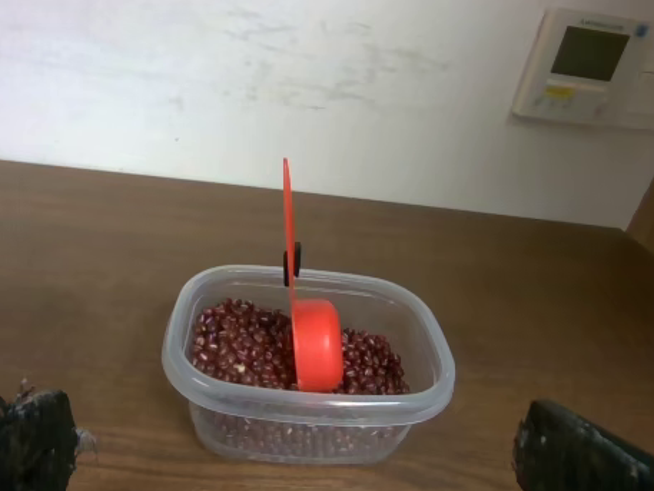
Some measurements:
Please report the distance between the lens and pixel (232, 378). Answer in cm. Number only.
24.9

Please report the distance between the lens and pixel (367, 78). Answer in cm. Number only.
57.0

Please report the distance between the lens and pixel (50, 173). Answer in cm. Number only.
54.5

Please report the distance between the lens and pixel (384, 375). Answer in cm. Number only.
29.5

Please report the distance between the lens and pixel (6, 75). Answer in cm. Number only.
51.5

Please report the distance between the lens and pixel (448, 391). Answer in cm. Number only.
24.5

